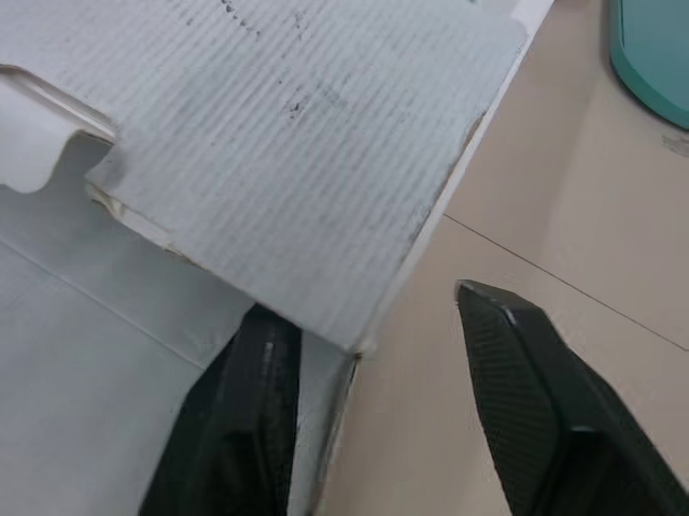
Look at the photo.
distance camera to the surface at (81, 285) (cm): 15.2
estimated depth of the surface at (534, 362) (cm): 6.6
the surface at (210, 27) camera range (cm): 9.2
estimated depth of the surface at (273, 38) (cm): 9.4
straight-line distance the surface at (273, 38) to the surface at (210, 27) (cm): 1.4
